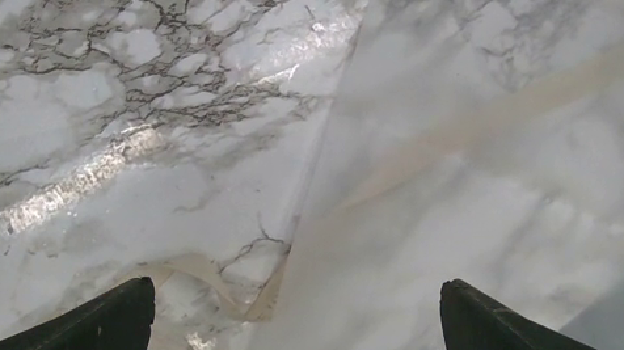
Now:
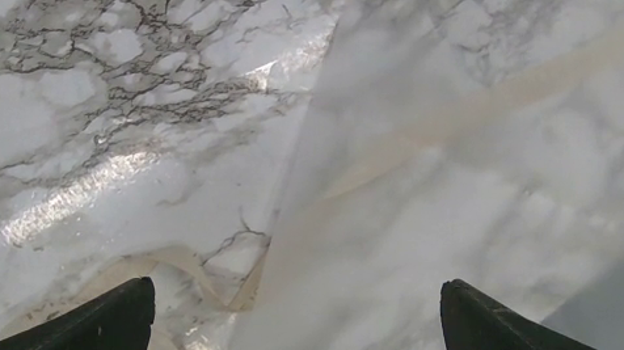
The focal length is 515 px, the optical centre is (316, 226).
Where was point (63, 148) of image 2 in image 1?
[79, 152]
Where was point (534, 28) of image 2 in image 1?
[559, 31]
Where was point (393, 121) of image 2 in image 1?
[415, 126]
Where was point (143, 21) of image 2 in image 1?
[162, 21]
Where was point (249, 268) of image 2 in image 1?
[268, 275]
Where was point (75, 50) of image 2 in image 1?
[91, 50]
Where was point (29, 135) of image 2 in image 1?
[44, 139]
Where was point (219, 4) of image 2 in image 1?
[240, 4]
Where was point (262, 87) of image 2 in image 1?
[283, 90]
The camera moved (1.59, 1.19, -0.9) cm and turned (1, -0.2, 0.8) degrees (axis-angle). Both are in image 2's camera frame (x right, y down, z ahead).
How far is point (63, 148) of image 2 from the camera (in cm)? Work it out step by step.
Same point in image 1: (79, 152)
Lens distortion: small
Without the rotation = (79, 152) rotated by (-1, 0.2, -0.8) degrees = (81, 165)
Parallax in x = 81 - 63 = 18 px
Pixels from centre = 81 - 316 = -235 px
Depth = (focal length * move right - pixels from centre * move ahead) / parallax = (515 * 1.59 - (-235) * (-0.9)) / 18 = (818.85 - 211.5) / 18 = 607.35 / 18 = 33.7 cm
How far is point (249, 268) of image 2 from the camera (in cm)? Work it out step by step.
Same point in image 1: (268, 275)
Lens distortion: small
Without the rotation = (268, 275) rotated by (-1, 0.2, -0.8) degrees = (270, 285)
Parallax in x = 270 - 249 = 21 px
Pixels from centre = 270 - 316 = -46 px
Depth = (focal length * move right - pixels from centre * move ahead) / parallax = (515 * 1.59 - (-46) * (-0.9)) / 21 = (818.85 - 41.4) / 21 = 777.45 / 21 = 37.0 cm
